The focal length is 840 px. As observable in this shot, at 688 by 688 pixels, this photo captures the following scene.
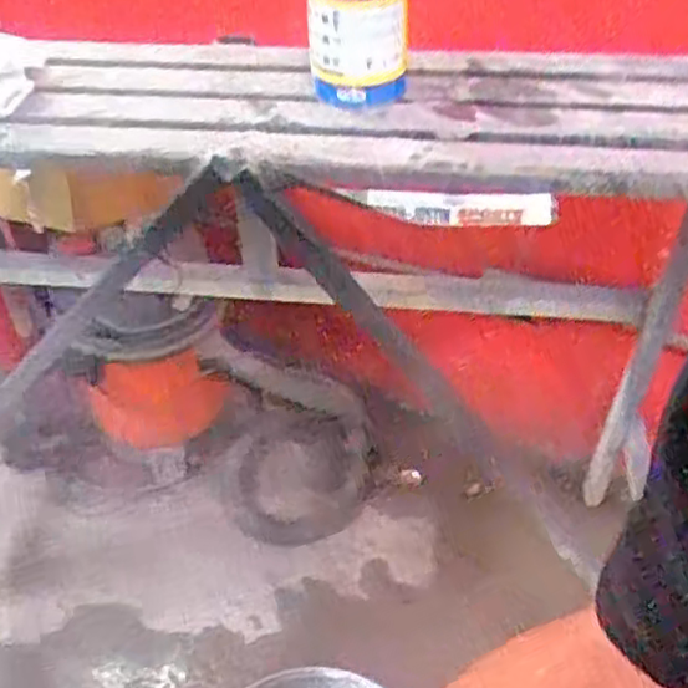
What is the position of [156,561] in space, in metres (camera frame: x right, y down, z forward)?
(-0.365, 0.422, 1.628)

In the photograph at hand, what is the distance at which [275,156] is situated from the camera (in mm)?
855

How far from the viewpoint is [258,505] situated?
1581 millimetres

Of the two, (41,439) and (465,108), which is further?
(41,439)

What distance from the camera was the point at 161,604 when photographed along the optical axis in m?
1.51

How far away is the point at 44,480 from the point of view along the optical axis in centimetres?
170.6

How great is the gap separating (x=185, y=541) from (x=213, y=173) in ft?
3.27

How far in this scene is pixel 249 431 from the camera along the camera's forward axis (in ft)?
5.55

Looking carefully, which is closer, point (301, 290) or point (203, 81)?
point (203, 81)

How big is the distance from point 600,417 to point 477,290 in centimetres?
43.3

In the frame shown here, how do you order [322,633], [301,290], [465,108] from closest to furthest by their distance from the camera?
[465,108] → [301,290] → [322,633]

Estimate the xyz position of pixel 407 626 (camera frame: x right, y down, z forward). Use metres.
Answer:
(0.121, 0.537, 1.599)

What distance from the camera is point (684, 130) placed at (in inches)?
33.54

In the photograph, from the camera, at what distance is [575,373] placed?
1.61m

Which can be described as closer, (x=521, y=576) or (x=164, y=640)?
(x=164, y=640)

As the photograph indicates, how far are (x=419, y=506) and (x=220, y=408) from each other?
438mm

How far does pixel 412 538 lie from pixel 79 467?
0.70 metres

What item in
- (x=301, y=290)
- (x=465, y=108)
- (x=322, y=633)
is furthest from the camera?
(x=322, y=633)

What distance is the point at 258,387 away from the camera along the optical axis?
1672mm

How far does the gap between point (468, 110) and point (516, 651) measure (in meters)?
0.67

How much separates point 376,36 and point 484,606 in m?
1.15

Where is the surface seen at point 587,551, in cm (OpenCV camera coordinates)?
(46.8, 39.9, 161.8)

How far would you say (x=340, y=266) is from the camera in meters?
1.35
